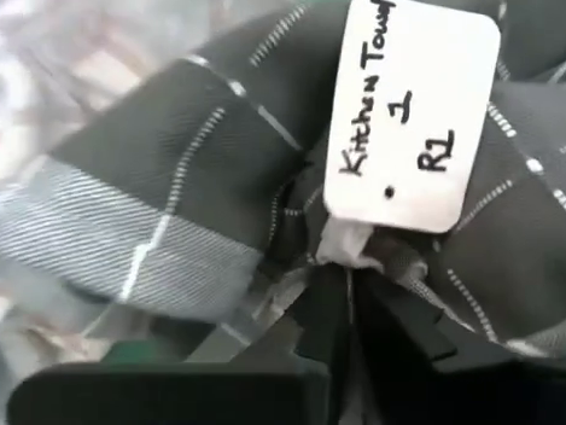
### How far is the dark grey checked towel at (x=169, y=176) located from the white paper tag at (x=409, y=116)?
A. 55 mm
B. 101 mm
A

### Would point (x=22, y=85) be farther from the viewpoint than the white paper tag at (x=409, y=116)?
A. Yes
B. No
A

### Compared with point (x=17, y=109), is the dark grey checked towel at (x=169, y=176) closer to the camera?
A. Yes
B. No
A

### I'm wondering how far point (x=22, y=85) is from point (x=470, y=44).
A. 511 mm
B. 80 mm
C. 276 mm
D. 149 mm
D

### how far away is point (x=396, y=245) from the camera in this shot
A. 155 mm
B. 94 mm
B

